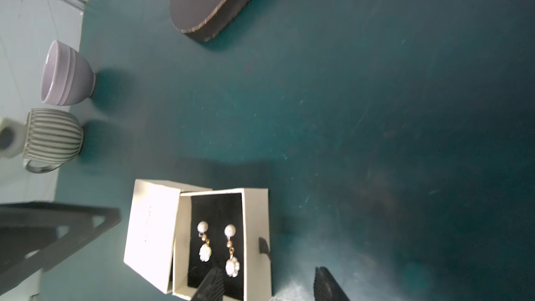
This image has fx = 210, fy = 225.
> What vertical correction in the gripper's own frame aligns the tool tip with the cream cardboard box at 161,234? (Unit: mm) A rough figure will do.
down: 47 millimetres
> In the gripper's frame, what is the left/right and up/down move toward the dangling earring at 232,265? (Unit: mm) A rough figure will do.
left: 22 millimetres; down: 38 millimetres
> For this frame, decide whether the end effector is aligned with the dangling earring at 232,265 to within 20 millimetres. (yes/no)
no
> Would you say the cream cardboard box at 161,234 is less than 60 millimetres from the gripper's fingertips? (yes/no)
no
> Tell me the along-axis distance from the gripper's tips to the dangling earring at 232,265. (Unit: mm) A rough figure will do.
39 millimetres
